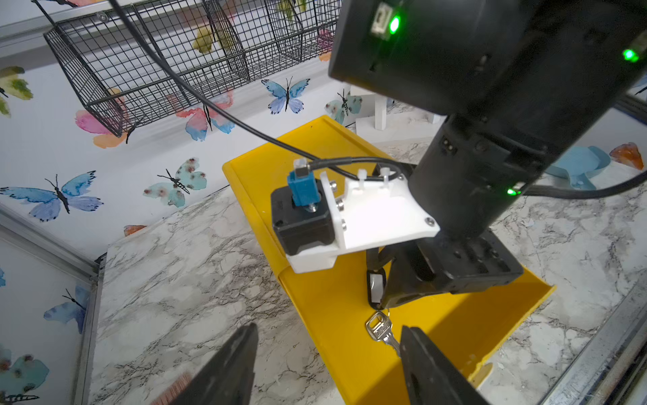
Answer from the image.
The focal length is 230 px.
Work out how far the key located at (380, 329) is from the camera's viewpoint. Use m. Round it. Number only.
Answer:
0.23
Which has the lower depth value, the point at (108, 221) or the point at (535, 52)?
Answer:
point at (535, 52)
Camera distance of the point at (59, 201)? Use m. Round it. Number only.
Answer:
0.48
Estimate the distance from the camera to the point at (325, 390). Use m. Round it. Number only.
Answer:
0.32
